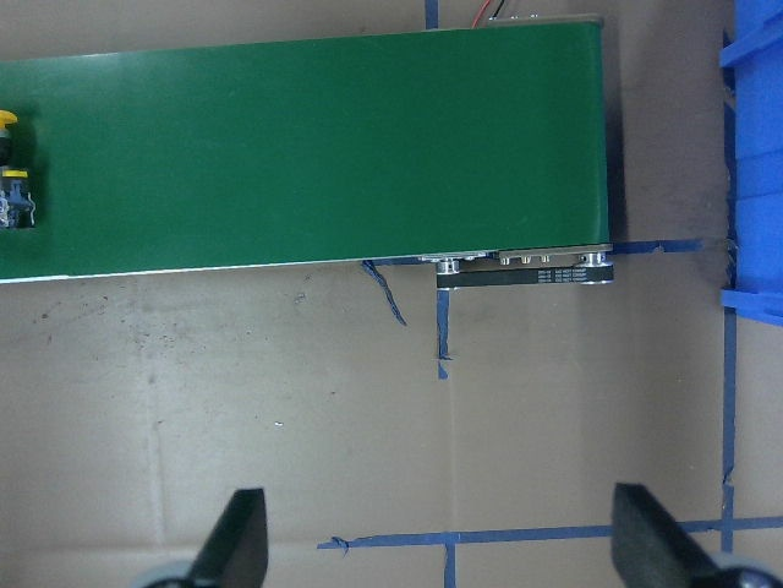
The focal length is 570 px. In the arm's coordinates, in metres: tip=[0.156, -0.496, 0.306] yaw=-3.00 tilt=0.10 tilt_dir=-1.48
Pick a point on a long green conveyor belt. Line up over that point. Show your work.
Long green conveyor belt: pixel (389, 146)
Spot straight below the gripper: (408, 358)
Offset right in the image ~ -0.012 m
Offset up in the image ~ 0.156 m
Image right, in the arm's axes = (cos(yaw), sin(yaw)) = (cos(-3.00), sin(-3.00)) = (-0.990, -0.141)
Image up, in the arm's axes = (-sin(yaw), cos(yaw)) = (0.141, -0.990)
Move = offset right * image right + offset up * image up = -0.012 * (-0.990, -0.141) + 0.156 * (0.141, -0.990) = (0.034, -0.153) m
Goal = tip + move = (0.156, -0.496) + (0.034, -0.153) = (0.190, -0.649) m
Length of the move = sqrt(0.034**2 + (-0.153)**2) = 0.157 m
Lined up before the move (within 0.02 m)? 0.157 >= 0.02, so no
